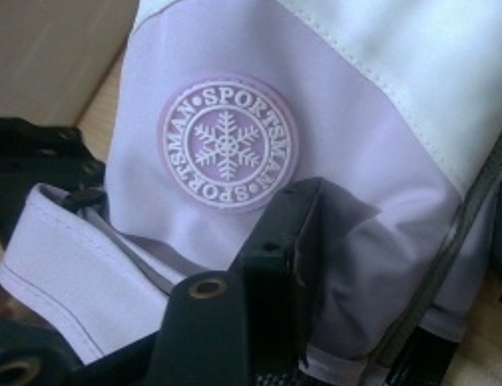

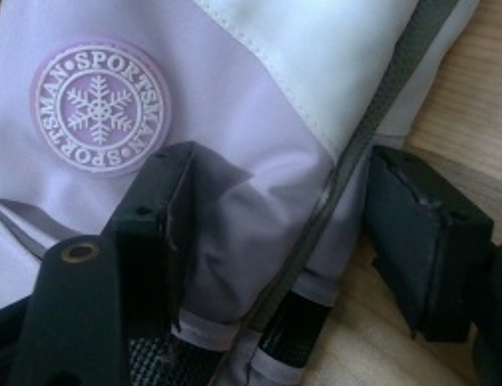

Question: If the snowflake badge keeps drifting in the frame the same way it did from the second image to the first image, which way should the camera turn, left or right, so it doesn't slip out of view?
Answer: right

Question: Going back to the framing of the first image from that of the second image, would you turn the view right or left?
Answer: left

